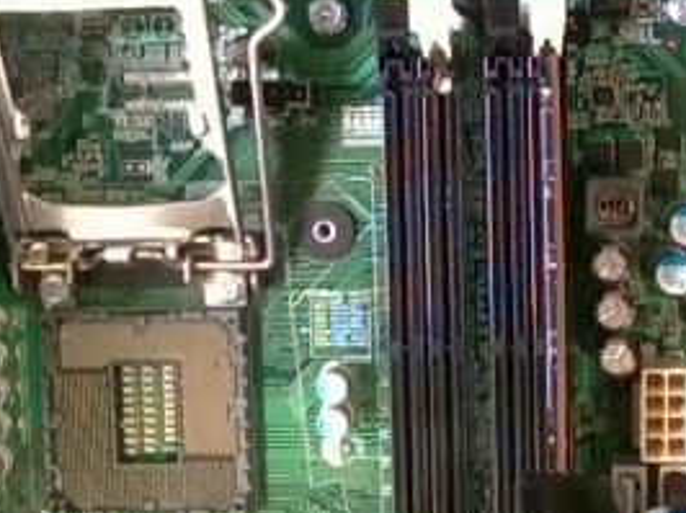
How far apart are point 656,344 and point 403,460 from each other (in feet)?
0.18

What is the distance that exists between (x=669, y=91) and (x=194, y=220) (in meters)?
0.10

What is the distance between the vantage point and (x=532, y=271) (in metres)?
0.20

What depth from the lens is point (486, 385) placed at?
205 millimetres

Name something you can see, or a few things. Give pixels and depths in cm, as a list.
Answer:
- CPU socket (148, 416): 22.1 cm
- ram (550, 261): 19.2 cm

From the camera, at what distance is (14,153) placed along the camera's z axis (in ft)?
0.68

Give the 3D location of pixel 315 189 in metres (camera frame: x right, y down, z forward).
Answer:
(-0.005, -0.014, 0.210)

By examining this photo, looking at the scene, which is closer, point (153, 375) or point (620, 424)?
point (620, 424)

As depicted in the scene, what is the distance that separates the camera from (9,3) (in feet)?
0.63

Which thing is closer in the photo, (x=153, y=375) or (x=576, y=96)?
(x=576, y=96)

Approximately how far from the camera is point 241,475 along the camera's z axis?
0.22m

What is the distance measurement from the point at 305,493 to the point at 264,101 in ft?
0.27

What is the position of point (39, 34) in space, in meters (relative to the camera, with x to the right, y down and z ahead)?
(-0.061, -0.045, 0.215)

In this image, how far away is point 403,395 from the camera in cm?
20.5

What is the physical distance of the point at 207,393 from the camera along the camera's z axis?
21.6 centimetres

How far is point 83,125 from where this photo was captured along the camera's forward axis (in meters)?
0.22

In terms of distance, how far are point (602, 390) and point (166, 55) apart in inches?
4.34
